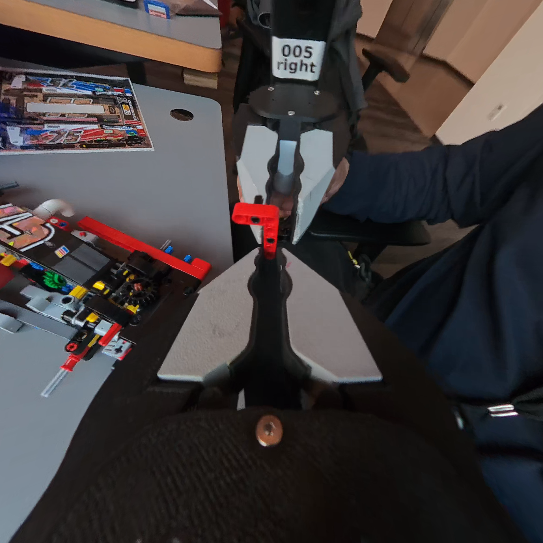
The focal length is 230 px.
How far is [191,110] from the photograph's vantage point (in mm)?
377

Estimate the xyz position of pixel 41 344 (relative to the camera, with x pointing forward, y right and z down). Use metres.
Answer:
(0.163, -0.164, 0.052)

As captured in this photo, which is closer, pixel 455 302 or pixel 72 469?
pixel 72 469

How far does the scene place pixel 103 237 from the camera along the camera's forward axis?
18.3 centimetres

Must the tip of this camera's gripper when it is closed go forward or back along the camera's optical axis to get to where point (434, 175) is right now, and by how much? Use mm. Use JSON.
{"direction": "forward", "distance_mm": 160}

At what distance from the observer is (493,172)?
0.275m

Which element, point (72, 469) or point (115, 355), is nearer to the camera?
point (72, 469)

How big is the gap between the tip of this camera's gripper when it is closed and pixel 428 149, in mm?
321

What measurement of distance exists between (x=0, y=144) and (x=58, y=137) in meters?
0.052

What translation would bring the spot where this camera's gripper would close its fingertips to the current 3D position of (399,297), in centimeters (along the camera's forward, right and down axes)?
(13.8, 16.4, 4.9)

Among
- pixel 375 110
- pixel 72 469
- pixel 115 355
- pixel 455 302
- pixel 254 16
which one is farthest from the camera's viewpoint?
pixel 375 110

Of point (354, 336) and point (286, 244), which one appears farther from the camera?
point (286, 244)

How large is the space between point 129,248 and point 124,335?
0.243 ft

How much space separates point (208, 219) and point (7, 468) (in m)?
0.229

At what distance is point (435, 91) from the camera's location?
11.362 feet

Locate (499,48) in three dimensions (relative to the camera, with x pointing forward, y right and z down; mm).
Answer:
(3669, 3673, -3591)

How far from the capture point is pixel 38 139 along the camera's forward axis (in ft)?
0.867

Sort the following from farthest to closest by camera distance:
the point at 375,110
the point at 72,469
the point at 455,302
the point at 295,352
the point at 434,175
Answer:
the point at 375,110
the point at 434,175
the point at 455,302
the point at 295,352
the point at 72,469

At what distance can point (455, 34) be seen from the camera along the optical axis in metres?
4.258

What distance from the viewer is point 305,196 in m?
0.142

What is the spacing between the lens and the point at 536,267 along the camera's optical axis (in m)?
0.183

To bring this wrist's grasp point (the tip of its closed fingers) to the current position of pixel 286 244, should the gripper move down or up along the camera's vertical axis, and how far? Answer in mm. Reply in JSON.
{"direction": "up", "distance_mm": 22}

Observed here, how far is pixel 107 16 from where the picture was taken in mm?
329

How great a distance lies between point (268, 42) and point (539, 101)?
229.0 cm

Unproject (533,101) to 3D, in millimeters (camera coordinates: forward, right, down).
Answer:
(1690, 1943, -1262)

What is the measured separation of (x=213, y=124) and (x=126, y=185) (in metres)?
0.195

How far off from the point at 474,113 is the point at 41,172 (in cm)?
305.7
